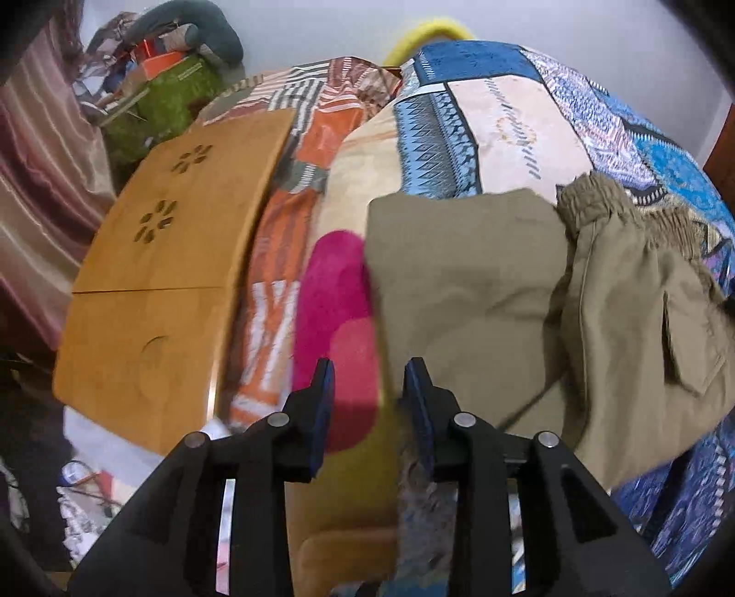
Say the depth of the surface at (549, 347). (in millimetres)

127

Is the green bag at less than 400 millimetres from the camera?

No

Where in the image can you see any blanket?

(506, 120)

